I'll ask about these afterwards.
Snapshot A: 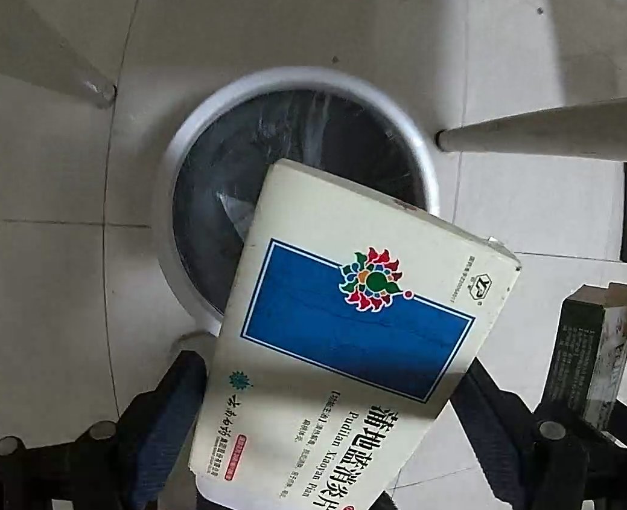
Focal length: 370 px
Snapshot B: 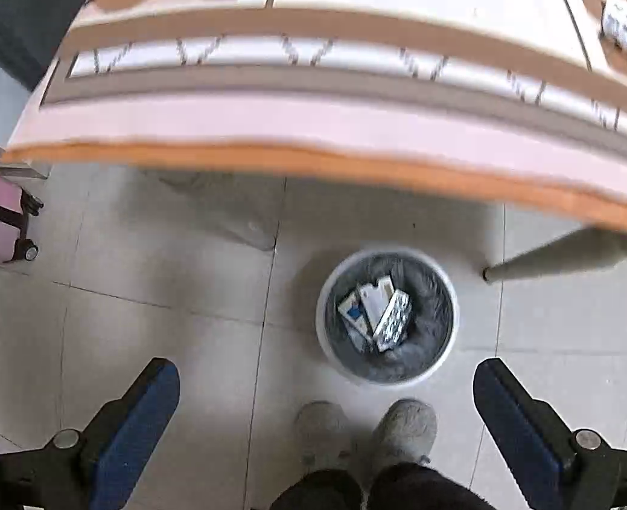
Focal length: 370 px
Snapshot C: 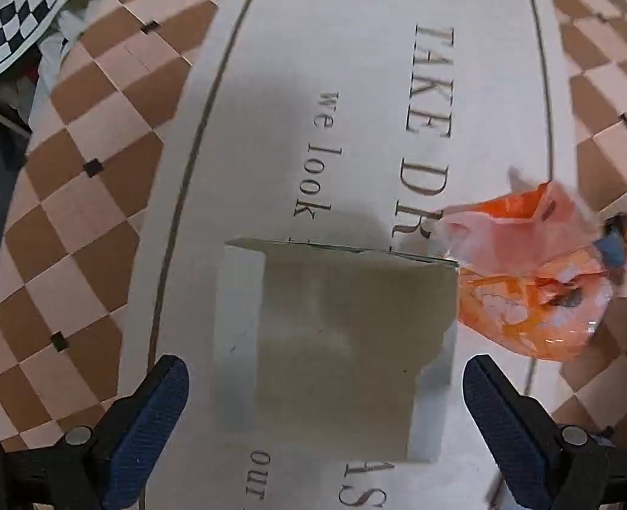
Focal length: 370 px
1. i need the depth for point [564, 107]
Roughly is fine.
19 centimeters
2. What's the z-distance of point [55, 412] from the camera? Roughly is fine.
18 centimeters
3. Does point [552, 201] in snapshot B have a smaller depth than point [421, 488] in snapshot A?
yes
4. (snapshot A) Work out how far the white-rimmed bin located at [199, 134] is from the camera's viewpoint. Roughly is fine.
29 centimeters
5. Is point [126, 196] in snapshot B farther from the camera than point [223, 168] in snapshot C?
yes
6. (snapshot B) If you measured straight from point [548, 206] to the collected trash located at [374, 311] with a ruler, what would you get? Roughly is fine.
59 centimeters
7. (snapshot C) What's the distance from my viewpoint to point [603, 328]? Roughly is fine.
17 centimeters
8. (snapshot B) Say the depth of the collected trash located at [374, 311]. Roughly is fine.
74 centimeters
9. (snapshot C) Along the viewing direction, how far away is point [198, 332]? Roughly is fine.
18 centimeters
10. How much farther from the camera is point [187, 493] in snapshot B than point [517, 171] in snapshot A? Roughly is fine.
11 centimeters
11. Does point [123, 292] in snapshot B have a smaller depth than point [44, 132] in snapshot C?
no
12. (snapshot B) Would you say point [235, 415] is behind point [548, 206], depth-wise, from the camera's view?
yes
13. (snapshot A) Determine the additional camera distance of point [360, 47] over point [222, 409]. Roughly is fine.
44 centimeters
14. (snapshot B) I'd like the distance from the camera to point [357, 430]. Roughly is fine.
81 centimeters
